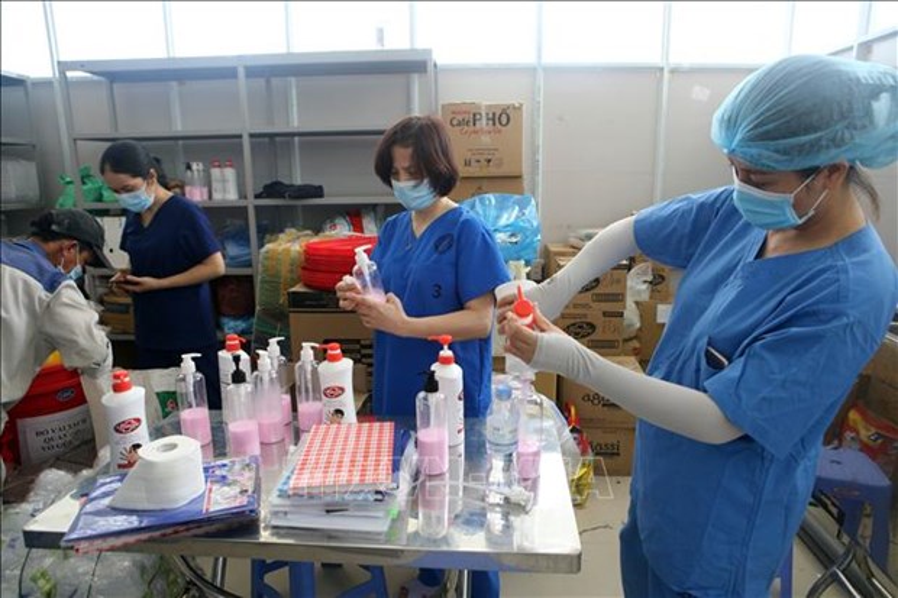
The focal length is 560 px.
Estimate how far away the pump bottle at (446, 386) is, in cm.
117.7
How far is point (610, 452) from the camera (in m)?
2.904
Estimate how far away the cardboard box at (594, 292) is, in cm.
293.9
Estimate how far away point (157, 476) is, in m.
0.990
